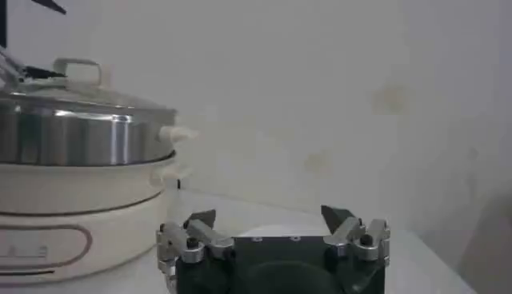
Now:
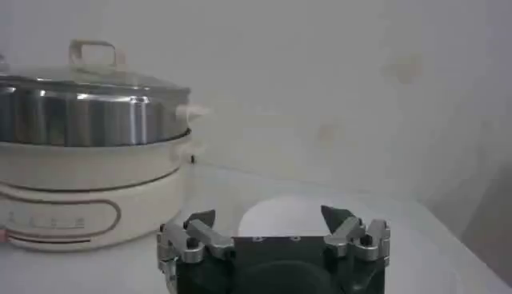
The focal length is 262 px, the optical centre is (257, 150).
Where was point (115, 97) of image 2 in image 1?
[96, 115]
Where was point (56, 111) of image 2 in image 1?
[30, 128]
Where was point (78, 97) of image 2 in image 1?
[55, 113]
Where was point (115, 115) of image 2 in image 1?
[95, 133]
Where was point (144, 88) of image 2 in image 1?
[127, 107]
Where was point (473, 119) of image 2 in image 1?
[459, 149]
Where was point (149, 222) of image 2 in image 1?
[124, 250]
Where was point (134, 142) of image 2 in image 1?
[114, 162]
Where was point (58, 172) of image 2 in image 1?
[26, 193]
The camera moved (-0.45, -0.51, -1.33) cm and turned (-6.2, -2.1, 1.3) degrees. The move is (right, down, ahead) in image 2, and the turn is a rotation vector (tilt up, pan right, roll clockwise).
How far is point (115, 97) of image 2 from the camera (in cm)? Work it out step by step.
Match in image 1: (96, 115)
Lens distortion: small
With the camera's turn undone = (96, 115) rotated by (6.2, 2.1, -1.3) degrees = (105, 90)
Shift in x = 105 − 115 = -10 px
Pixels from centre = 105 − 257 = -152 px
Depth = (focal length × move right − pixels from centre × move ahead) / shift = (262 × (-0.45) − (-152) × (-1.33)) / (-10) = (-117.9 − 202.16) / (-10) = -320.06 / (-10) = 32.0 cm
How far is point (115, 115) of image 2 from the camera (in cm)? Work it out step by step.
Match in image 1: (95, 133)
Lens distortion: small
With the camera's turn undone = (95, 133) rotated by (6.2, 2.1, -1.3) degrees = (105, 108)
Shift in x = 105 − 115 = -10 px
Pixels from centre = 105 − 257 = -152 px
Depth = (focal length × move right − pixels from centre × move ahead) / shift = (262 × (-0.45) − (-152) × (-1.33)) / (-10) = (-117.9 − 202.16) / (-10) = -320.06 / (-10) = 32.0 cm
